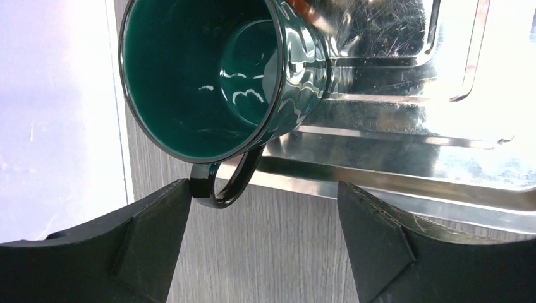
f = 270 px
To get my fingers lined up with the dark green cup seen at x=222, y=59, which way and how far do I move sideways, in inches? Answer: left: 1.0 in
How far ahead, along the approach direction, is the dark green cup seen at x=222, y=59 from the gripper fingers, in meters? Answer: roughly 0.074 m
